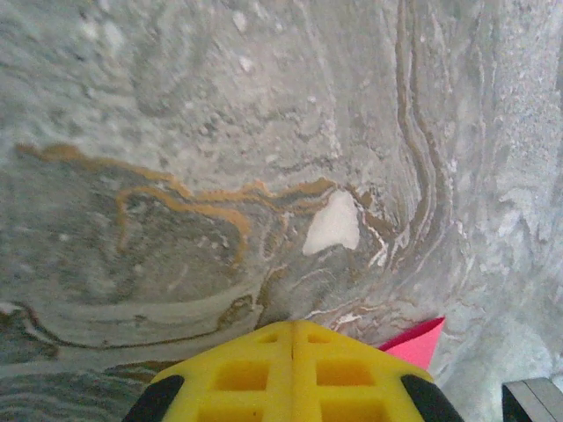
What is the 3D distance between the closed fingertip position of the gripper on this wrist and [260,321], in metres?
0.01

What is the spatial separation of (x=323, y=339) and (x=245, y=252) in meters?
0.03

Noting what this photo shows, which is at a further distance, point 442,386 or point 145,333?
point 442,386

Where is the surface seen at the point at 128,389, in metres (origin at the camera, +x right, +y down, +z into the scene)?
(-0.032, 0.037, 0.070)

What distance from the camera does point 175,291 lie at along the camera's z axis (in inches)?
2.71

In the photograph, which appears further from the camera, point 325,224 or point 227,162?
point 325,224

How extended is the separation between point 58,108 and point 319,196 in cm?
5.6

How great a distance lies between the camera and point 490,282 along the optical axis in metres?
0.19

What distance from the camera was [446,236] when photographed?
0.14m

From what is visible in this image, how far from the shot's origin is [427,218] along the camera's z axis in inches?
4.83

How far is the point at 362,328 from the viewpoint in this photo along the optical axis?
120 millimetres

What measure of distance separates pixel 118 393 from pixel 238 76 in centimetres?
6.6

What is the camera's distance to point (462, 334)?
0.19 meters

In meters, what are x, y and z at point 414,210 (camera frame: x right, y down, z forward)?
(0.043, 0.000, 0.115)

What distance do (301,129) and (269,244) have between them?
27 mm

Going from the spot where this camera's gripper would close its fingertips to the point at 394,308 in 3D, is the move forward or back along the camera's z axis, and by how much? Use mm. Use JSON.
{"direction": "forward", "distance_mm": 37}

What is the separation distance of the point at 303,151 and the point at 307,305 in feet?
0.14

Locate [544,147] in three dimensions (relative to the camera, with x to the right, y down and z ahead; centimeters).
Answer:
(13.2, -3.3, 17.3)

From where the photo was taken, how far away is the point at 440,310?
0.16m

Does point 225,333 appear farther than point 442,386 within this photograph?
No

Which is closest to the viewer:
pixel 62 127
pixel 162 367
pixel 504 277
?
pixel 62 127

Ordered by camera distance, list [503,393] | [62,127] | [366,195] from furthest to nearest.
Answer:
1. [503,393]
2. [366,195]
3. [62,127]

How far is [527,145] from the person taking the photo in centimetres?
15.8

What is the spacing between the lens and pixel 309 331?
8.3 cm

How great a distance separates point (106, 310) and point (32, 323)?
0.01 metres

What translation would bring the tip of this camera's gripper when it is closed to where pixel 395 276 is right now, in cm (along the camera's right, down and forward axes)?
(3.8, -1.2, 2.9)

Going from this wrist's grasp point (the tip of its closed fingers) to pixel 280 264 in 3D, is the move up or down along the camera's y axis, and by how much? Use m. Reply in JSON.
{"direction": "up", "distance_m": 0.022}
